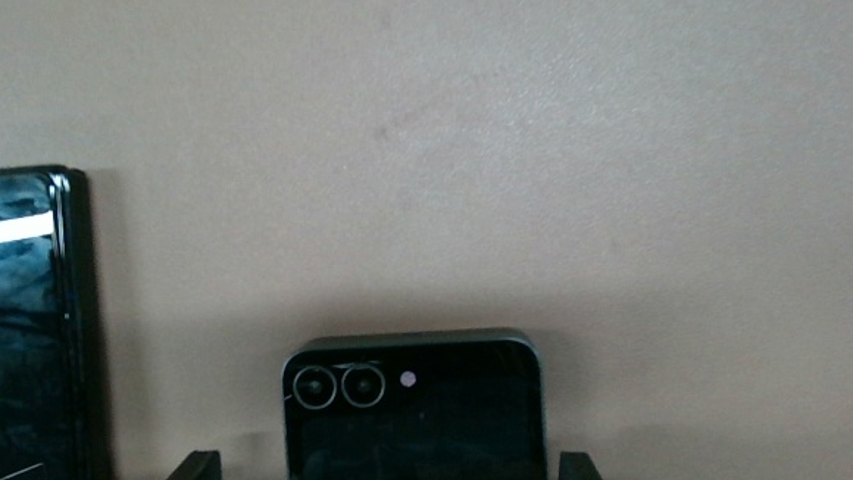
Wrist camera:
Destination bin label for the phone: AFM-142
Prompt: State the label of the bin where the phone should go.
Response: The phone should go in the bin labelled AFM-142.

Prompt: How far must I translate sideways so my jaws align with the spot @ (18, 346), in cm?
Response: Estimate: 10.5 centimeters to the left.

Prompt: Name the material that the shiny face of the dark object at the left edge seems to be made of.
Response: Glass or glossy plastic

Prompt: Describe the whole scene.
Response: A black phone with two round camera lenses lies on a plain beige surface, partly cut off by the bottom of the photo. Another shiny dark device is partly visible at the left edge. The dark tips of a gripper show at the bottom, on either side of the phone with the lenses.

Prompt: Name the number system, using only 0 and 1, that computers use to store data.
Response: Binary

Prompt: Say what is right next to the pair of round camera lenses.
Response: A small pale round dot

